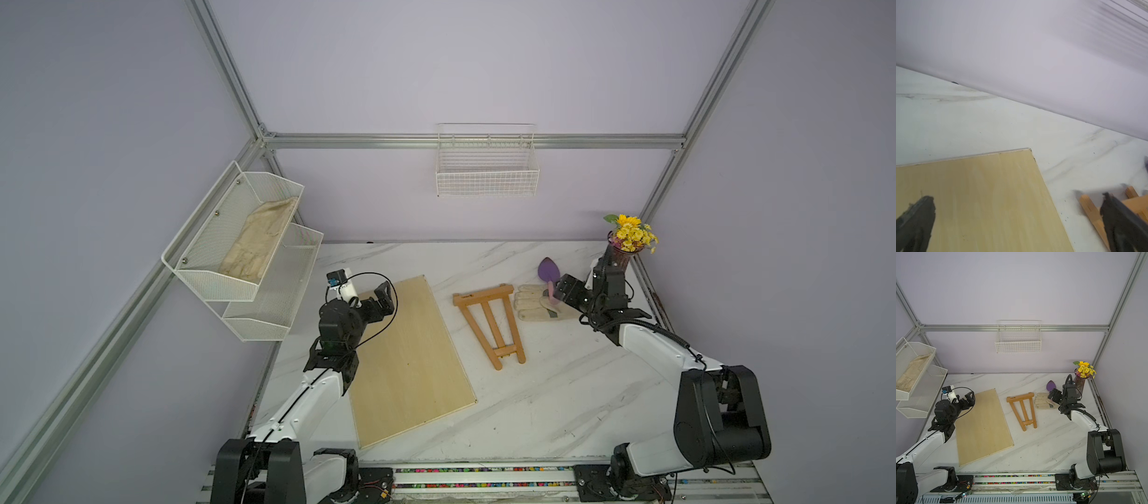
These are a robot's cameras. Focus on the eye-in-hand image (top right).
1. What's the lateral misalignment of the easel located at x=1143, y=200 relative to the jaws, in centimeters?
right 26.2 centimetres
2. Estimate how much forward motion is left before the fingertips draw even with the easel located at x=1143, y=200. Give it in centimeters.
18.1 centimetres
